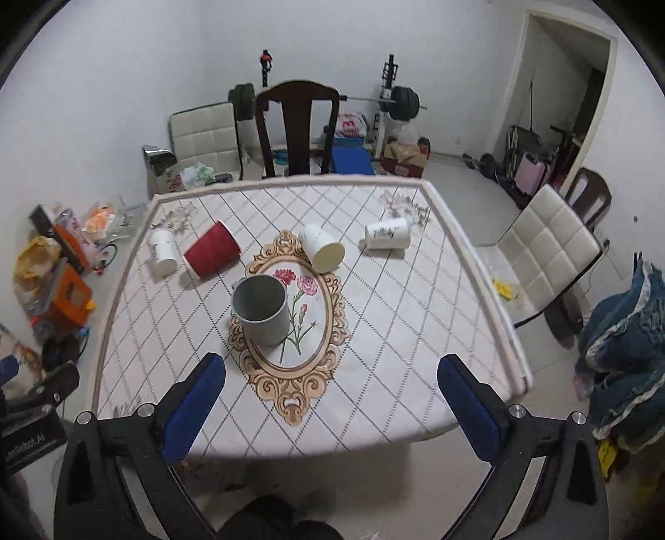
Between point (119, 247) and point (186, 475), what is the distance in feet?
2.183

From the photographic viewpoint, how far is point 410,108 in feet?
5.309

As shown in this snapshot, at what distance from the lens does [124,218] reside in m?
0.592

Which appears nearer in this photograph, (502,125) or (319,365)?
(319,365)

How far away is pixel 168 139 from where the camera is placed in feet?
3.558

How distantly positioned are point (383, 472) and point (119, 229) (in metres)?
1.291

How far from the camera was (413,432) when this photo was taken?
0.342 meters

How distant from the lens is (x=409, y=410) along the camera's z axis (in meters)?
0.364

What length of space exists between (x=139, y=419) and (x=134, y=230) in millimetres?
745

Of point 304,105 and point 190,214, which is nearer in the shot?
point 190,214

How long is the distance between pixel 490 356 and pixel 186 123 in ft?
5.429

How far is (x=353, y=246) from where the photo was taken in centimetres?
56.8

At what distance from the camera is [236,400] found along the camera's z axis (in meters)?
0.359

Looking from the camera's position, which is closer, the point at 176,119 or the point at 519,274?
the point at 519,274

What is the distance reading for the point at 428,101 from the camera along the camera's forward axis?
1.935 m

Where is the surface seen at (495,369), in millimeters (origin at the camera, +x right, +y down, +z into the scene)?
(324, 172, 405)

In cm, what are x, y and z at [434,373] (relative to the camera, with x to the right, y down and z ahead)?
(18.3, 16.1, 40.3)

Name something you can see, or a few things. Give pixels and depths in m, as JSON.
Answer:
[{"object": "small white mug", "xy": [387, 235], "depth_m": 0.525}, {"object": "white diamond-pattern cloth", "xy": [399, 316], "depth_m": 0.469}, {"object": "grey mug", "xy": [261, 310], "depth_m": 0.412}, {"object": "oval flower mat", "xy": [308, 366], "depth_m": 0.404}, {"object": "cream cup", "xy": [322, 247], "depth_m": 0.469}, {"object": "cream chair", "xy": [549, 254], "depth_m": 0.756}]
